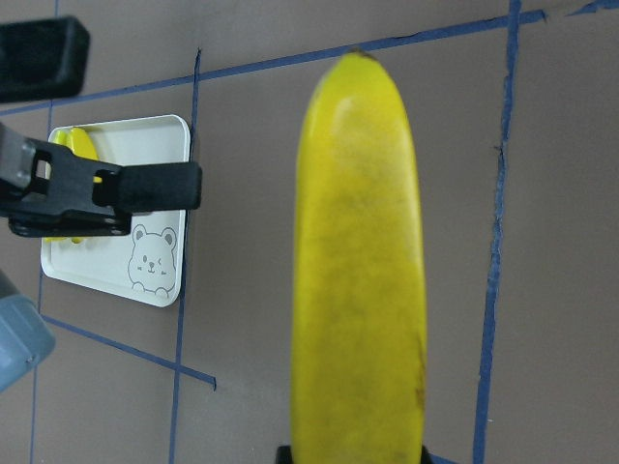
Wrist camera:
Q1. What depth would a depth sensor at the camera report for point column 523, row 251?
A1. approx. 0.374 metres

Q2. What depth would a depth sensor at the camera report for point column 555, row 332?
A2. approx. 0.359 metres

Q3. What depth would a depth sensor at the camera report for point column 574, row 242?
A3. approx. 0.353 metres

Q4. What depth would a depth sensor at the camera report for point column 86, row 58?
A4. approx. 0.161 metres

